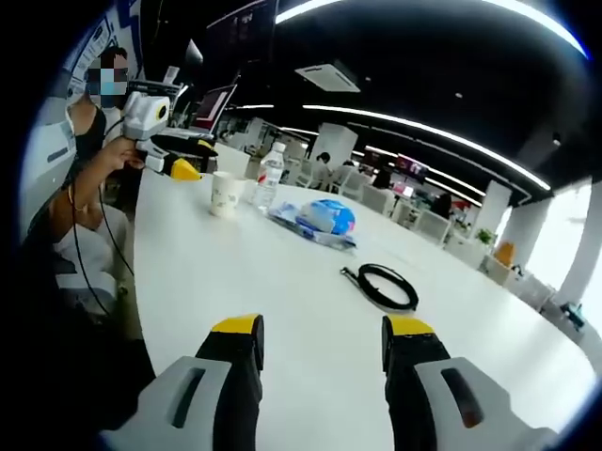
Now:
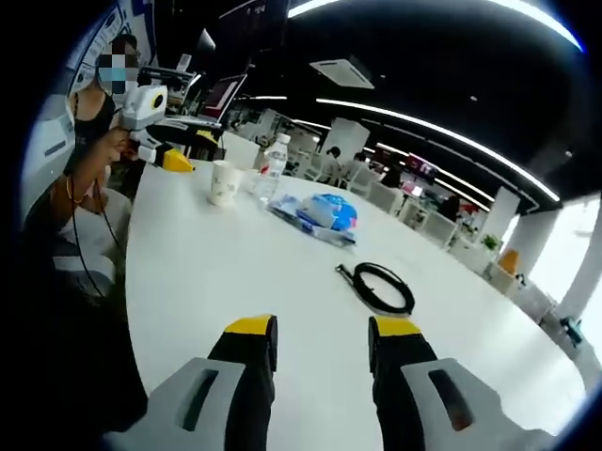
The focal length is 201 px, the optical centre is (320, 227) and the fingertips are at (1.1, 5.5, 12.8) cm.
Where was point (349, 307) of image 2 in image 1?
[356, 307]
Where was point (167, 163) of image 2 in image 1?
[175, 171]
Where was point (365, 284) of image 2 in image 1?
[371, 284]
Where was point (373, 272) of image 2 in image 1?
[377, 272]
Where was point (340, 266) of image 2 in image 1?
[344, 268]
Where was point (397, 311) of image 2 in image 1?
[402, 307]
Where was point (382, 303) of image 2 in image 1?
[388, 300]
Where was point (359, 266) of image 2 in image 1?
[363, 267]
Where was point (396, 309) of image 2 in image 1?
[401, 306]
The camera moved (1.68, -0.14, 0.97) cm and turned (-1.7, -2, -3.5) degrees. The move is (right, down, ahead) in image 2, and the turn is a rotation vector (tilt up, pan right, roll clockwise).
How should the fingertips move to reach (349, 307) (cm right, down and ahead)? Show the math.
Match in image 1: (356, 307)
Lens distortion: small
With the camera's turn undone = (356, 307) rotated by (1.7, 2, 3.5) degrees = (358, 303)
Parallax in x = 358 - 349 = 9 px, too small to triangulate
Depth ≈ 26.1 cm
Right of the camera ≈ 4.0 cm
Down from the camera ≈ 11.1 cm
From the fingertips = (right, down, depth) - fingertips = (4.0, 11.1, 26.1) - (1.1, 5.5, 12.8) = (2.9, 5.6, 13.3) cm
If I closed now, would that point be between the fingertips? no
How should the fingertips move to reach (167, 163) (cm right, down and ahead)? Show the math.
Match in image 1: (175, 171)
Lens distortion: too large to triangulate
Depth ≈ 19.5 cm
Right of the camera ≈ -20.0 cm
Down from the camera ≈ -8.4 cm
From the fingertips = (right, down, depth) - fingertips = (-20.0, -8.4, 19.5) - (1.1, 5.5, 12.8) = (-21.1, -13.9, 6.7) cm
If I closed now, would that point be between the fingertips? no
